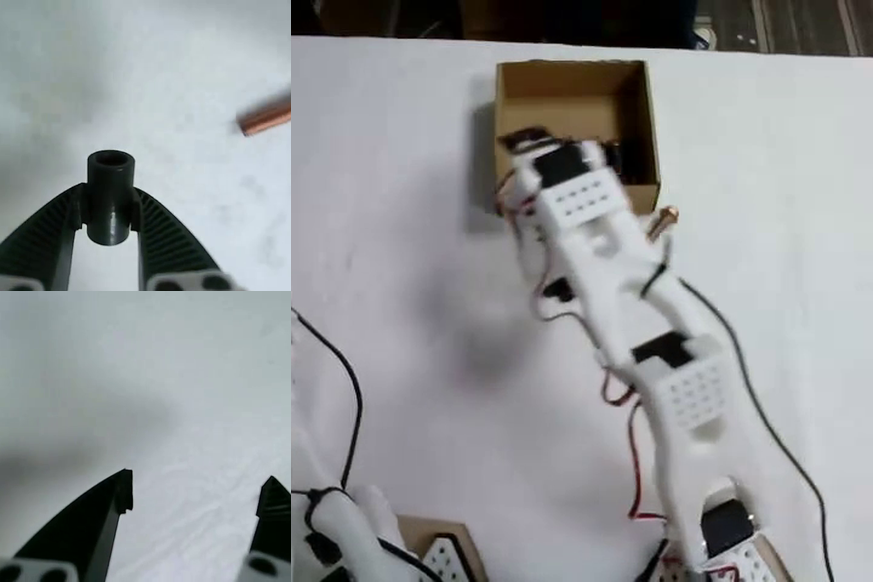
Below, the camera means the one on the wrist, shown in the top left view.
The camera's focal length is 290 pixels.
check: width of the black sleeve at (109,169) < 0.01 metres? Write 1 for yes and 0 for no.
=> 0
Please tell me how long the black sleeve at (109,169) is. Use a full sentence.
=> The span of the black sleeve at (109,169) along its longest direction is 4.1 centimetres.
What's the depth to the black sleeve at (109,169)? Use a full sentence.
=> The z-distance from the camera to the black sleeve at (109,169) is 11.2 centimetres.
